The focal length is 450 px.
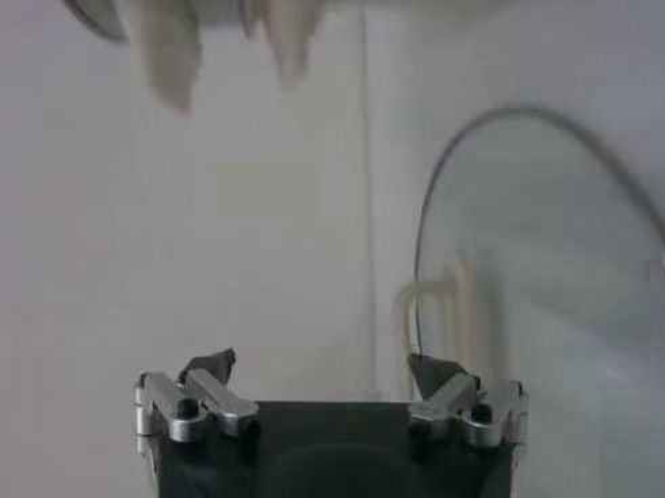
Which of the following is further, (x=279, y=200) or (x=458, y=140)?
(x=279, y=200)

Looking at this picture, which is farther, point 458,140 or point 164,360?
point 164,360

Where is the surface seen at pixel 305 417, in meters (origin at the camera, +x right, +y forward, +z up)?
(-0.010, 0.159, -0.060)

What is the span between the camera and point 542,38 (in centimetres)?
22.7

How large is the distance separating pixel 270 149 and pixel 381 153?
13.8 cm

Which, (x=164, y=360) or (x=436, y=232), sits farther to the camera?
(x=164, y=360)

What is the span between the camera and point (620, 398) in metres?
0.199

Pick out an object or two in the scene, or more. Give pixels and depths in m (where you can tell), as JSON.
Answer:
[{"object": "cover", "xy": [561, 298], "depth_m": 0.231}, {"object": "bar handle", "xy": [432, 318]}]

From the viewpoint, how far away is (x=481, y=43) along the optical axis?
28.2cm

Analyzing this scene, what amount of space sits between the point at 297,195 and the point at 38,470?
1.711 feet

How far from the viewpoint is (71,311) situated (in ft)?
1.799

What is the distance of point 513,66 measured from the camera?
0.251 m

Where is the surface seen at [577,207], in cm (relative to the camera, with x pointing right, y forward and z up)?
(11.4, 21.4, 1.9)

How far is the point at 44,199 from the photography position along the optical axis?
51.4 cm

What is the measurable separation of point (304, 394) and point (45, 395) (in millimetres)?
347

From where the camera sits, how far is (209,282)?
0.570 m

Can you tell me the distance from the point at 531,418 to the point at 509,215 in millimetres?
119

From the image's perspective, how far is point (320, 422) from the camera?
0.156m
